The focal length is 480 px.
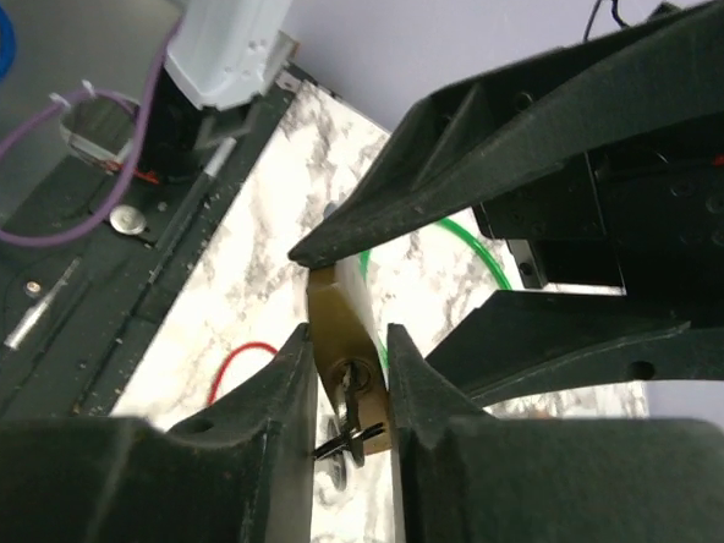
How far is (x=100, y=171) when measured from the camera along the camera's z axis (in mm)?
475

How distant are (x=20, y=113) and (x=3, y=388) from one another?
26.1cm

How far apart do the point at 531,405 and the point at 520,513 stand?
0.67 meters

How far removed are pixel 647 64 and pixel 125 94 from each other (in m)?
0.55

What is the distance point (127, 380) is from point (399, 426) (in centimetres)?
40.9

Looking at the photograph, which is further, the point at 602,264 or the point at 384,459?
the point at 384,459

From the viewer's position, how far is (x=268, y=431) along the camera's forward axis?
0.07 m

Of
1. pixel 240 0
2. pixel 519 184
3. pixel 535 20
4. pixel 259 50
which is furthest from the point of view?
pixel 535 20

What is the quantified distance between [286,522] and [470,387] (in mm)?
87

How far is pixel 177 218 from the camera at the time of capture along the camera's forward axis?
49.8 cm

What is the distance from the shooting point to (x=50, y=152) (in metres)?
0.46

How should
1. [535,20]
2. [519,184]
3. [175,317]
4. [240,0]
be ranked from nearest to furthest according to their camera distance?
1. [519,184]
2. [240,0]
3. [175,317]
4. [535,20]

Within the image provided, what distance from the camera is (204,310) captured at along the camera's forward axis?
47.4 cm

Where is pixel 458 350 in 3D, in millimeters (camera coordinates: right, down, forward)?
(33, 27, 163)

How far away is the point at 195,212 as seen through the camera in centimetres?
51.4

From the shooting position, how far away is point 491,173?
118mm

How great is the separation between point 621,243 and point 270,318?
15.87 inches

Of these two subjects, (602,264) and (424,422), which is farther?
(602,264)

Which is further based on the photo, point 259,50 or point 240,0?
point 259,50

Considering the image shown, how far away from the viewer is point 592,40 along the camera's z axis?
11.8 cm

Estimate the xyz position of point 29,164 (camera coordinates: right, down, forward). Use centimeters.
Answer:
(-30.6, -9.9, 44.8)

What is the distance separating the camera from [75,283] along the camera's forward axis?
16.79 inches

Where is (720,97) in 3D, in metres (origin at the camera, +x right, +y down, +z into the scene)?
(0.076, -0.037, 0.098)
